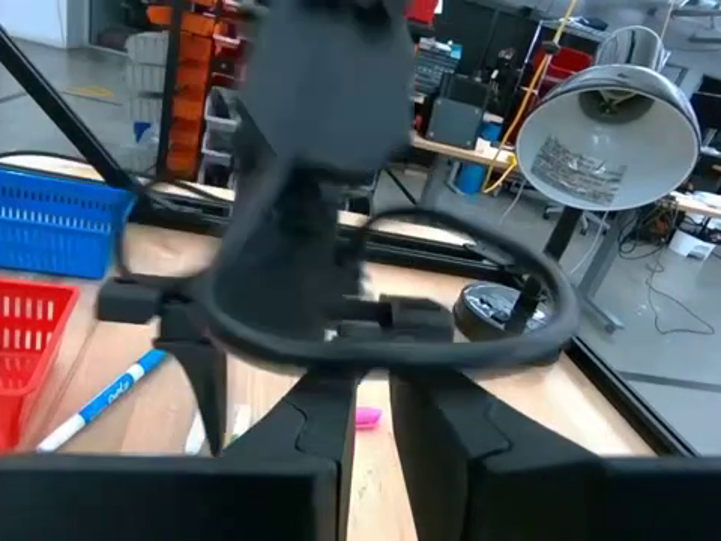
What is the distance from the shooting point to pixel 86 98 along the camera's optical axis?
139.60 inches

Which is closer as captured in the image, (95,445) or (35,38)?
(95,445)

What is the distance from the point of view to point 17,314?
32.0cm

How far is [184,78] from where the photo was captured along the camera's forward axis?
7.476 feet

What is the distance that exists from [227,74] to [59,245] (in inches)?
79.37

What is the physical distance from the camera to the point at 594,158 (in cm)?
45.2

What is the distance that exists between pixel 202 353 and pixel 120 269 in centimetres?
25.8

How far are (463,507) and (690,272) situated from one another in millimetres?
5109

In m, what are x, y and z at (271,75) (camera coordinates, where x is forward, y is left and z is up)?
(0.163, 0.031, 0.066)

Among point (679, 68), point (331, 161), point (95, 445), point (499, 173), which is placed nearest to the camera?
point (331, 161)

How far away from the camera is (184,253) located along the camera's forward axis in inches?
21.27

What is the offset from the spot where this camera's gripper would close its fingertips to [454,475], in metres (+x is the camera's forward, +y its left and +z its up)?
(-0.042, -0.011, -0.009)

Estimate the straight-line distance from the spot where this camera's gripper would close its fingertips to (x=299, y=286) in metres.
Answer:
0.078

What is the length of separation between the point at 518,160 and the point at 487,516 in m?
0.431

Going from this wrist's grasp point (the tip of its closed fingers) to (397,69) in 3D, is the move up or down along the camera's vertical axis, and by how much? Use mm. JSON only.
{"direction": "up", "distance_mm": 91}

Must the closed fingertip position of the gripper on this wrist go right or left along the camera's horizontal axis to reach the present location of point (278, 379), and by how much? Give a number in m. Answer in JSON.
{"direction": "left", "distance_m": 0.069}

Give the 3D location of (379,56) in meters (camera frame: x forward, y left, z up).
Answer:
(0.173, -0.006, 0.076)

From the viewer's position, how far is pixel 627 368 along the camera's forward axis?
246.9cm

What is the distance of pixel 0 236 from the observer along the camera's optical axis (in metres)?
0.399

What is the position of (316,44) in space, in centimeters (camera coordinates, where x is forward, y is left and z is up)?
(16.7, 1.6, 7.9)

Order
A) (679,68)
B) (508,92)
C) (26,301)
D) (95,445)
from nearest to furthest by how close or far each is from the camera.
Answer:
1. (95,445)
2. (26,301)
3. (508,92)
4. (679,68)

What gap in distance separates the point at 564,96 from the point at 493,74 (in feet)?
13.715

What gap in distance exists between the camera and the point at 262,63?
16.2cm

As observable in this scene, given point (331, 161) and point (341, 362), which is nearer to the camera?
point (341, 362)

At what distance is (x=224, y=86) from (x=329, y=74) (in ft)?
7.470

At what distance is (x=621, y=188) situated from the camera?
0.450 m

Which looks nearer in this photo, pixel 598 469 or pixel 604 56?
pixel 598 469
